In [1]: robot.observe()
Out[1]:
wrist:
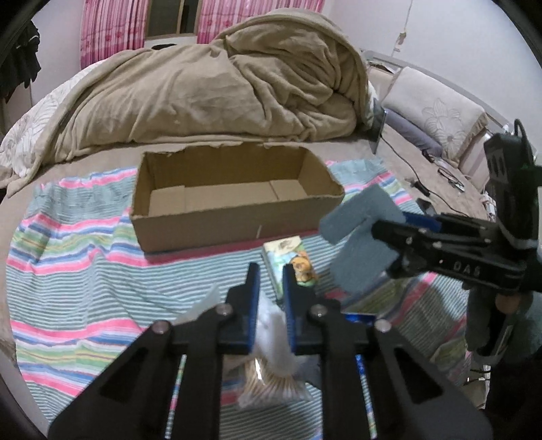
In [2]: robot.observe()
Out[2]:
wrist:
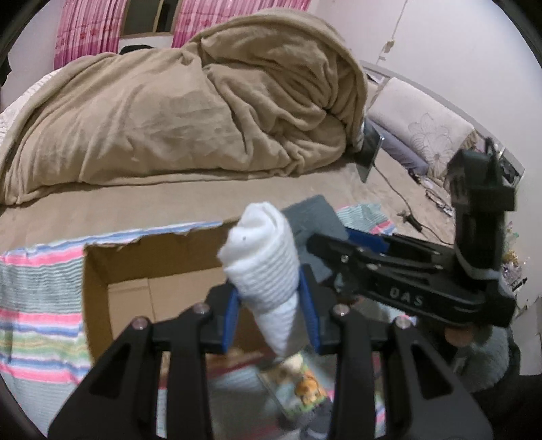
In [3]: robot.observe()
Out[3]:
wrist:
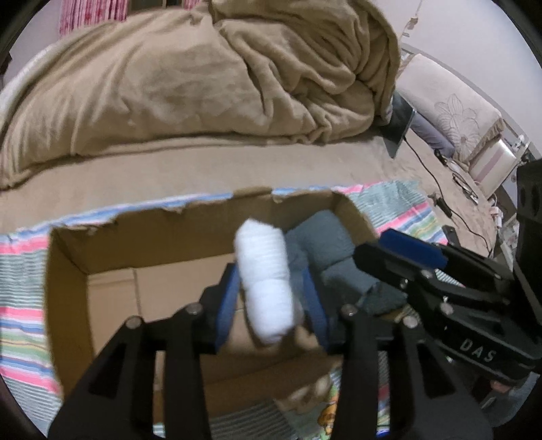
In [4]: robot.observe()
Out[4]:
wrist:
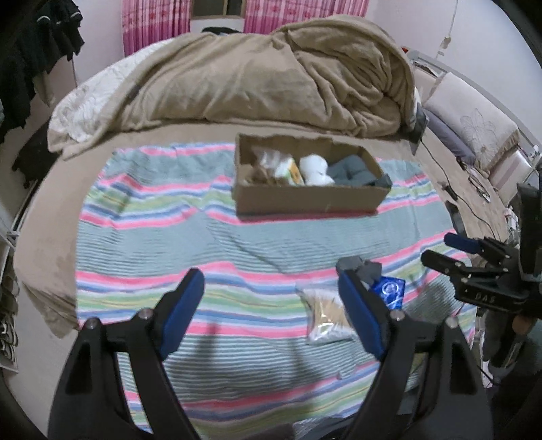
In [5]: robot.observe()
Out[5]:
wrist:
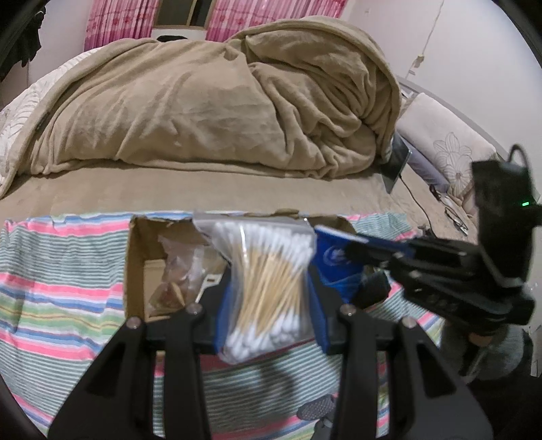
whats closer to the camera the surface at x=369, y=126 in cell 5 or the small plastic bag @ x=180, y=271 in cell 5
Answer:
small plastic bag @ x=180, y=271 in cell 5
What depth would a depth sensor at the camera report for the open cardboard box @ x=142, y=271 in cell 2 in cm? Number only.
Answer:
19
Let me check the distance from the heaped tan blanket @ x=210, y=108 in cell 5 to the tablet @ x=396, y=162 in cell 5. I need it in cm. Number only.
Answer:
62
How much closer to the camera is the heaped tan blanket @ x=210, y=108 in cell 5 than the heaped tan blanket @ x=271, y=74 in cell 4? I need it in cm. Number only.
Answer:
13
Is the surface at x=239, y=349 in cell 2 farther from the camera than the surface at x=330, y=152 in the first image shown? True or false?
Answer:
false
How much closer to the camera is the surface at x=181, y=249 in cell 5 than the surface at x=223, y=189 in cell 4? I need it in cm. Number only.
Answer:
16
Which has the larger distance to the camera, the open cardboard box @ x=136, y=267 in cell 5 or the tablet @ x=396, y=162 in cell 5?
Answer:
tablet
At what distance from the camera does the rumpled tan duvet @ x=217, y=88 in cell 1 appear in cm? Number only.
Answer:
40
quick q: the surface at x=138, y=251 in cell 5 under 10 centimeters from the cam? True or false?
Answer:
false
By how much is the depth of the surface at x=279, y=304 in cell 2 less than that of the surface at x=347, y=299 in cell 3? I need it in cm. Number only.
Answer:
4
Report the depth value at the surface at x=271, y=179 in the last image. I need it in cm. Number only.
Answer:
43
